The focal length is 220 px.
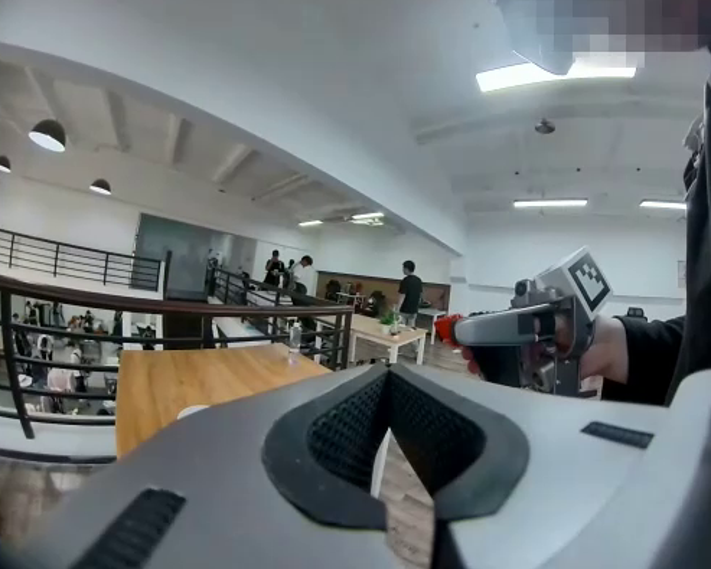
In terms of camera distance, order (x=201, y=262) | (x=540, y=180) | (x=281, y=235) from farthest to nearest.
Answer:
(x=281, y=235) > (x=201, y=262) > (x=540, y=180)

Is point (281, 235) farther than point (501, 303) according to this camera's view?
Yes

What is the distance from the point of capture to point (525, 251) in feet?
10.977

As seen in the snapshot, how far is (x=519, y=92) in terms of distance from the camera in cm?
126.2

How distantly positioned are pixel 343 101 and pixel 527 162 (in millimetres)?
2611

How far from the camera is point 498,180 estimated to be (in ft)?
9.232

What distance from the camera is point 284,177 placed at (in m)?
4.291

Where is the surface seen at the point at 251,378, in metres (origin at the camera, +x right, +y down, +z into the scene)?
(-0.482, 0.432, 0.961)

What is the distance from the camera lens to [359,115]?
1728mm

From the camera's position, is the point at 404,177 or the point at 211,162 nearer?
the point at 404,177

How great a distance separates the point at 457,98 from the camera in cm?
164.1

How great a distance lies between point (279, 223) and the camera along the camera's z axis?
6.249m

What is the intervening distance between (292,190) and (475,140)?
412.5cm

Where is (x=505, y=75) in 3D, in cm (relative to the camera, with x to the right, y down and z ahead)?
(88.3, -130.0, 79.8)

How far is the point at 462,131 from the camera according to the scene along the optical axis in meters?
1.962

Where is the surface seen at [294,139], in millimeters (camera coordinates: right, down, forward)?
(-460, -1010, 1353)

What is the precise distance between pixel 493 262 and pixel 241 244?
20.568ft

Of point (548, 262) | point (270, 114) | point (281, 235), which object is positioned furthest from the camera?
point (281, 235)

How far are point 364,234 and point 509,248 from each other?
3627mm

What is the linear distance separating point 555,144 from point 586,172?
2.814 feet

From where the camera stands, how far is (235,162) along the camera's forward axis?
3860 millimetres

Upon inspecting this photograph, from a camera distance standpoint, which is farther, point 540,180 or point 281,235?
point 281,235

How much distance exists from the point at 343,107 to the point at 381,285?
430.8cm
